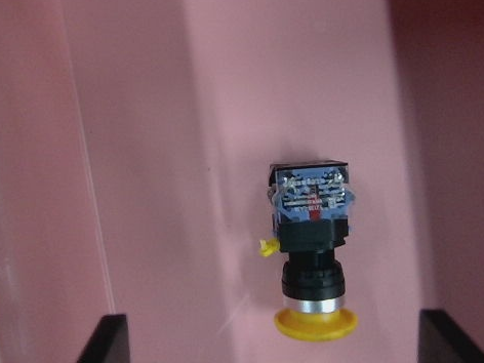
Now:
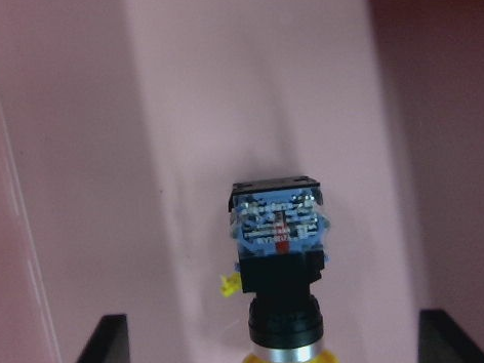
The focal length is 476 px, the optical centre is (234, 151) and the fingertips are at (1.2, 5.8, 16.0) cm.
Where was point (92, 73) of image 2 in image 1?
[156, 68]
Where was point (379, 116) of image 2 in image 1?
[396, 110]
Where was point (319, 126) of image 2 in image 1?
[345, 117]
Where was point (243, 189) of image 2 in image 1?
[282, 166]
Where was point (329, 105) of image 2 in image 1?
[354, 99]
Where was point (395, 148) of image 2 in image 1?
[408, 138]
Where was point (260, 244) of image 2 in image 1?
[297, 212]
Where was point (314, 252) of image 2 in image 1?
[341, 220]
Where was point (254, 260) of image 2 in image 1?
[291, 226]
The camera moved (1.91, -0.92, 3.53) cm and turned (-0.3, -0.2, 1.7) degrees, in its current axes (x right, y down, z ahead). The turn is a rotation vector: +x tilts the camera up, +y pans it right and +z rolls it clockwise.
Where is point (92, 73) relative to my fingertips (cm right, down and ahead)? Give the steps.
Match in image 1: (156, 68)
Lens distortion: small
With the camera's turn undone = (156, 68) rotated by (0.3, 0.2, -1.7) degrees = (155, 68)
Disparity in x = 155 - 92 = 63 px
Pixels from centre = 155 - 234 = -79 px
Depth = (focal length * move right - pixels from centre * move ahead) / disparity = (476 * 1.91 - (-79) * 3.53) / 63 = (909.16 - (-278.87)) / 63 = 1188.03 / 63 = 18.9 cm
Right of the camera = (x - centre x) * depth / focal length = (92 - 234) * 18.9 / 476 = -5.6 cm
Down from the camera = (y - centre y) * depth / focal length = (73 - 151) * 18.9 / 476 = -3.1 cm
Offset = (right, down, depth) - fingertips = (-5.6, -3.1, 18.9) - (1.2, 5.8, 16.0) = (-6.8, -8.9, 2.9) cm
Would closing now pinch that exact spot? no
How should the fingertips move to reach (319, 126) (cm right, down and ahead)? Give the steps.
Match in image 1: (345, 117)
Lens distortion: small
With the camera's turn undone = (345, 117) rotated by (0.3, 0.2, -1.7) degrees = (346, 111)
Disparity in x = 346 - 319 = 27 px
Pixels from centre = 346 - 234 = 112 px
Depth = (focal length * move right - pixels from centre * move ahead) / disparity = (476 * 1.91 - 112 * 3.53) / 27 = (909.16 - 395.36) / 27 = 513.8 / 27 = 19.0 cm
Right of the camera = (x - centre x) * depth / focal length = (319 - 234) * 19.0 / 476 = 3.4 cm
Down from the camera = (y - centre y) * depth / focal length = (126 - 151) * 19.0 / 476 = -1.0 cm
Offset = (right, down, depth) - fingertips = (3.4, -1.0, 19.0) - (1.2, 5.8, 16.0) = (2.2, -6.8, 3.0) cm
Would closing now pinch that exact spot? no
